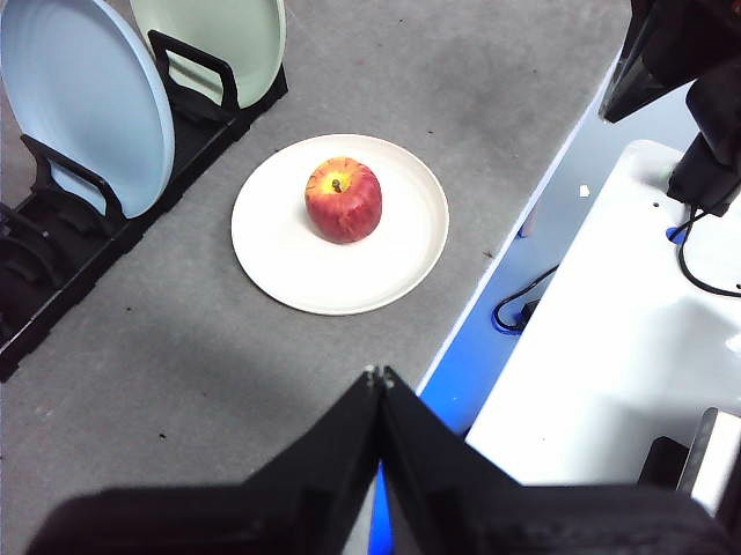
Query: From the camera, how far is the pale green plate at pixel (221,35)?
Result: around 21.3 inches
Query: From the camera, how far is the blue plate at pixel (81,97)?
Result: around 18.7 inches
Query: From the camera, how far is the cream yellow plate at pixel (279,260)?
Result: around 19.4 inches
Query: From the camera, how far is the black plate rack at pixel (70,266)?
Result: around 18.3 inches
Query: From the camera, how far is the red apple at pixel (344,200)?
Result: around 17.9 inches
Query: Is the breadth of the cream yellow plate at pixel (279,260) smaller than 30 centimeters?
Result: yes
